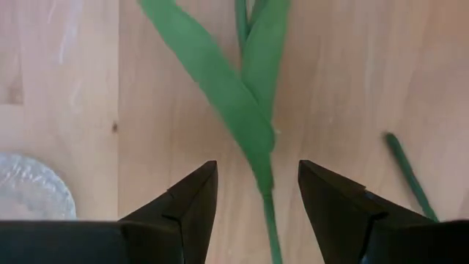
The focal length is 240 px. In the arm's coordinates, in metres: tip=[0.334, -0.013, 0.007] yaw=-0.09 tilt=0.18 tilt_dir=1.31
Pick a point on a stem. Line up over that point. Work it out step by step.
Stem: pixel (267, 219)
Spot straight below the gripper: (255, 168)
Error right in the picture: about 0.007 m
Error up in the picture: about -0.030 m
Picture right, in the arm's axes = (cos(yaw), sin(yaw)) = (cos(-0.09), sin(-0.09)) = (0.996, -0.090)
Picture up, in the arm's axes = (-sin(yaw), cos(yaw)) = (0.090, 0.996)
Move = error right * picture right + error up * picture up = 0.007 * (0.996, -0.090) + (-0.030) * (0.090, 0.996) = (0.004, -0.031) m
New position = tip + move = (0.334, -0.013) + (0.004, -0.031) = (0.338, -0.044) m
Length of the move = sqrt(0.004^2 + (-0.031)^2) = 0.031 m
Already lined up (within 0.02 m)? 0.031 >= 0.02, so no
